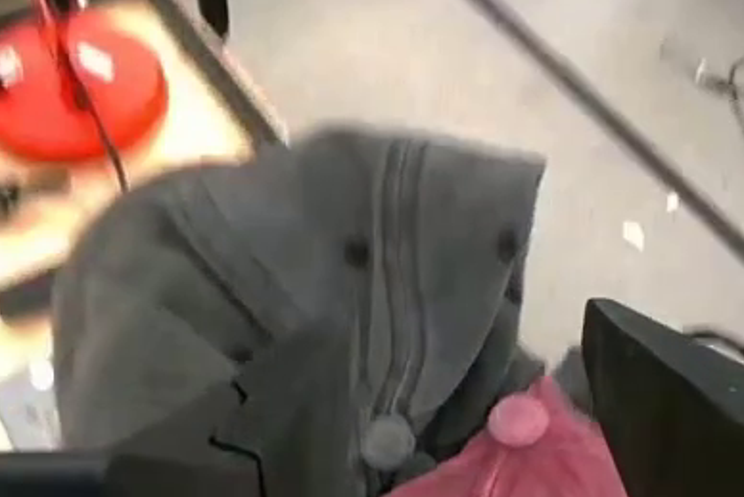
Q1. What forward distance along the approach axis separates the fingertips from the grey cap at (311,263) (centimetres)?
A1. 9.1 cm

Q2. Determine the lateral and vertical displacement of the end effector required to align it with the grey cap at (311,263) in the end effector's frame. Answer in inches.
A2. left by 1.7 in, then down by 1.2 in

